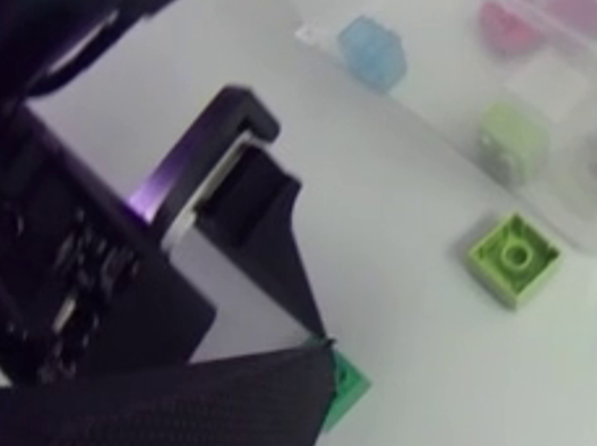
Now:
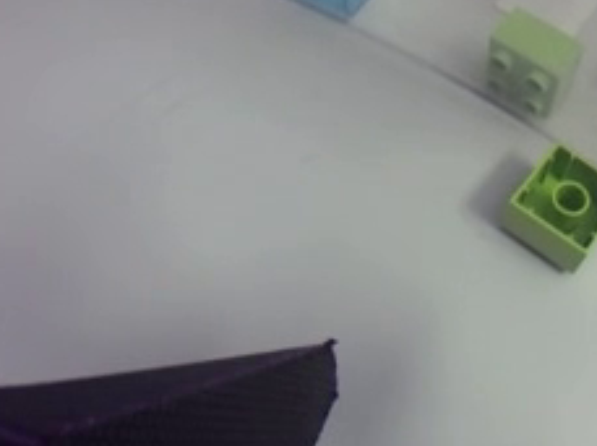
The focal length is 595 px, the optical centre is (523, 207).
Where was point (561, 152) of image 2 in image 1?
[517, 218]
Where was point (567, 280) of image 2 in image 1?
[512, 315]
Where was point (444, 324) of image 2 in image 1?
[414, 335]
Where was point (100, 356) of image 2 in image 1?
hidden
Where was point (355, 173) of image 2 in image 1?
[371, 215]
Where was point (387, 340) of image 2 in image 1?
[371, 340]
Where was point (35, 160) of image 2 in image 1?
[139, 174]
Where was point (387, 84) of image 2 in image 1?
[406, 147]
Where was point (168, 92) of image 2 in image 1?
hidden
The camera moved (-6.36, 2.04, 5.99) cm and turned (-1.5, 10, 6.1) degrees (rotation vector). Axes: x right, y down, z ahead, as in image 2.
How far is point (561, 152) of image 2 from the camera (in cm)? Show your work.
Match in image 1: (517, 218)
Lens distortion: small
With the camera's turn undone = (517, 218) rotated by (1.5, -10, -6.1) degrees = (412, 209)
Shift in x = 412 - 561 = -149 px
Pixels from centre = 412 - 523 = -111 px
Depth = (focal length * move right - pixels from centre * move ahead) / shift = (595 * (-6.36) - (-111) * 5.99) / (-149) = (-3784.2 - (-664.89)) / (-149) = -3119.31 / (-149) = 20.9 cm
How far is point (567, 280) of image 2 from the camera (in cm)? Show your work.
Match in image 1: (512, 315)
Lens distortion: small
With the camera's turn undone = (512, 315) rotated by (1.5, -10, -6.1) degrees = (418, 307)
Shift in x = 418 - 567 = -149 px
Pixels from centre = 418 - 523 = -105 px
Depth = (focal length * move right - pixels from centre * move ahead) / shift = (595 * (-6.36) - (-105) * 5.99) / (-149) = (-3784.2 - (-628.95)) / (-149) = -3155.25 / (-149) = 21.2 cm
